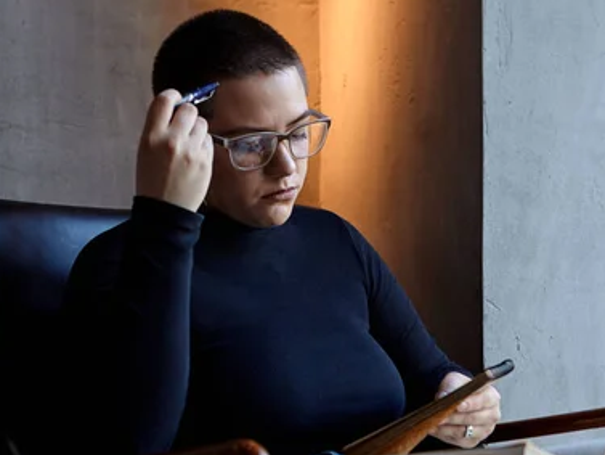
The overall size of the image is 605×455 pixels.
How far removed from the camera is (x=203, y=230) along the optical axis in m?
1.39

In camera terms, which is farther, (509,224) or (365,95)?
(365,95)

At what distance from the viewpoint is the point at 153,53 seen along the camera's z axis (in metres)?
2.09

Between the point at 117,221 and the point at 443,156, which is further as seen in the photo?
the point at 443,156

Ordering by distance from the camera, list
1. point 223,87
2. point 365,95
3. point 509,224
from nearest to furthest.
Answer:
point 223,87
point 509,224
point 365,95

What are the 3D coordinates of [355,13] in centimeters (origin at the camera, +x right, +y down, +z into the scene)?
(11, -43, 219)

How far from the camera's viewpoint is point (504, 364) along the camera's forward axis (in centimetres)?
119

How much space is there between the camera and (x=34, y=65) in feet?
6.42

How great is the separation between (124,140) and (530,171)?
2.46 ft

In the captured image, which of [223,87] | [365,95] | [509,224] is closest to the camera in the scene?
[223,87]

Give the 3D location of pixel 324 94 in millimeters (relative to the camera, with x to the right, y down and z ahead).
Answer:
(48, -282, 2311)

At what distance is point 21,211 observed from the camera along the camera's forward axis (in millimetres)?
1420

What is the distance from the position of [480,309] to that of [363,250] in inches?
13.2

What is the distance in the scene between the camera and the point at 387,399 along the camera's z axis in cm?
136

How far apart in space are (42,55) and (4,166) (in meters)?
0.21

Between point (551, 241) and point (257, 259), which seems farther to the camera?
point (551, 241)

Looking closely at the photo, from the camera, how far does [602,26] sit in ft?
6.21

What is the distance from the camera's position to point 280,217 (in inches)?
54.5

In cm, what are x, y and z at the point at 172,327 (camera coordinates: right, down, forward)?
(-13, 10, 113)

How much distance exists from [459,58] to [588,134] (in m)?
0.26

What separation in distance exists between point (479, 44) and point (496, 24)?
0.14 ft

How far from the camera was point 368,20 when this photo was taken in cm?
216

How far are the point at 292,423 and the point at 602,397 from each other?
2.69 feet
